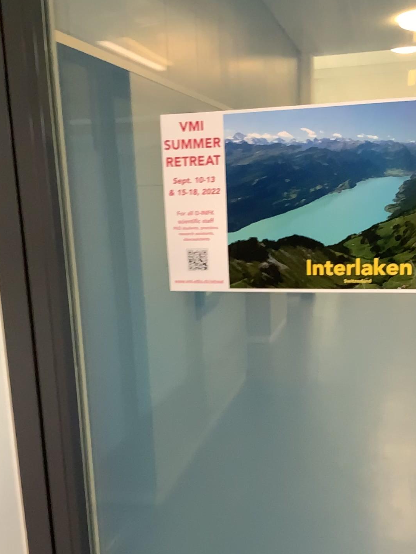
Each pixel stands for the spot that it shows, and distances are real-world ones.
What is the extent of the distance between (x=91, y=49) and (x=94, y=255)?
0.94 meters

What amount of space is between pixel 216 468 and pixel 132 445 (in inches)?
24.5

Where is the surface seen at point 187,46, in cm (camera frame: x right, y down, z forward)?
(-11, -131, 362)

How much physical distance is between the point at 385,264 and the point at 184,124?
0.40 metres

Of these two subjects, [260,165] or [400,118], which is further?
[260,165]

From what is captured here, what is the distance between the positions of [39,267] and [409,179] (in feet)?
2.10

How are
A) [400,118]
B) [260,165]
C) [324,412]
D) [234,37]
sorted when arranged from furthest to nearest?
[234,37] > [324,412] > [260,165] > [400,118]

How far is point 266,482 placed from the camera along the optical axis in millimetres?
3284

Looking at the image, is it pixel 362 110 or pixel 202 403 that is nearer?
pixel 362 110

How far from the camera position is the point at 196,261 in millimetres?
1081

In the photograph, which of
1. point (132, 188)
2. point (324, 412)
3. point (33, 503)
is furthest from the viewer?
point (324, 412)

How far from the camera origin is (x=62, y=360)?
3.85ft

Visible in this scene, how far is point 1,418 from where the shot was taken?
1159 millimetres

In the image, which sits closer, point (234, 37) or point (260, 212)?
point (260, 212)

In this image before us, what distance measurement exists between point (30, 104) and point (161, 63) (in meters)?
2.28

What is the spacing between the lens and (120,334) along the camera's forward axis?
307 centimetres

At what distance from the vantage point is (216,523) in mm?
2891

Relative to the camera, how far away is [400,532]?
2.75 metres

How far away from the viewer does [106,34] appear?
2603 mm

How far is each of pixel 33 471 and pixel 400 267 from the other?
0.78 metres

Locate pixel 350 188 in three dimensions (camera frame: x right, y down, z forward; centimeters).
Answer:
(23, -14, 99)

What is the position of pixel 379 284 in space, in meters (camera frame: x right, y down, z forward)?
(0.27, 0.01, 0.98)

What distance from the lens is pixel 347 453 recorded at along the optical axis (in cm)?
359
